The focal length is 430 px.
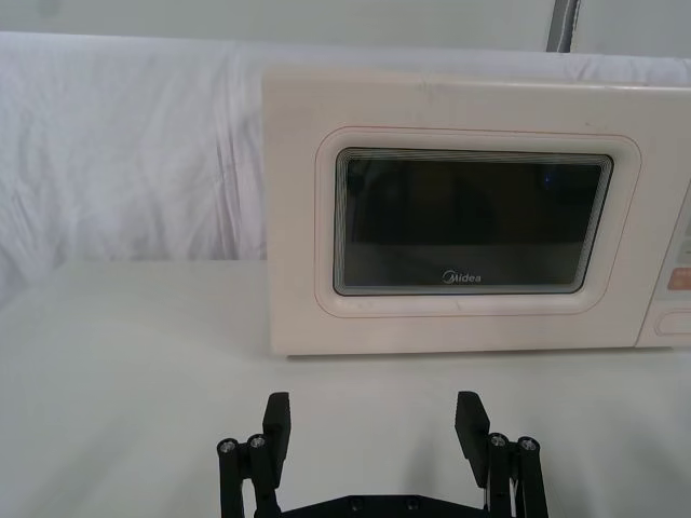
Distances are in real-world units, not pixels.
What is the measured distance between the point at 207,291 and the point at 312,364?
8.24 inches

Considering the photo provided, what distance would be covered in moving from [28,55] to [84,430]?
54.8 centimetres

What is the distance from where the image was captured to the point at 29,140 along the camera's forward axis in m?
0.62

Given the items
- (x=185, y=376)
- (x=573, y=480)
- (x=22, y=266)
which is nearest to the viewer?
(x=573, y=480)

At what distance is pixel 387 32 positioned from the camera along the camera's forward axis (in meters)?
0.82

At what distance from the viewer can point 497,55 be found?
0.64 m

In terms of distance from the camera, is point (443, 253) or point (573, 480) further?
point (443, 253)

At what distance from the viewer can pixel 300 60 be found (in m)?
0.62

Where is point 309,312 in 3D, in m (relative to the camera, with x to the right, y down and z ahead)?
(-0.034, 0.045, 0.371)

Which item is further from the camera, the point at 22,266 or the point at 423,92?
the point at 22,266

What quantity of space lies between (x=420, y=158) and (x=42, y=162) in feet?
1.99

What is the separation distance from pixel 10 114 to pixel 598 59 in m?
0.88

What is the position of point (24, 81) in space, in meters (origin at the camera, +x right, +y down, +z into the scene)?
(-0.458, -0.253, 0.599)

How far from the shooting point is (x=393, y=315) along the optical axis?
1.246ft

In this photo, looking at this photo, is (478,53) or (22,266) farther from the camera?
(22,266)

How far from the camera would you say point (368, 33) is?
0.82m

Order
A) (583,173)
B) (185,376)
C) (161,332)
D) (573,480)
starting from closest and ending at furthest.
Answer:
(573,480)
(583,173)
(185,376)
(161,332)

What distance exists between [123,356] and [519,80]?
1.402 ft

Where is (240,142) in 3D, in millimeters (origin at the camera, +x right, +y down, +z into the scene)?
(-165, -178, 650)

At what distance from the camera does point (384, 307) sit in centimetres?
37.7

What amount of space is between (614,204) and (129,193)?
0.65 metres

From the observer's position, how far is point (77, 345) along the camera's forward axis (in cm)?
42.8

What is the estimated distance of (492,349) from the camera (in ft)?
1.32
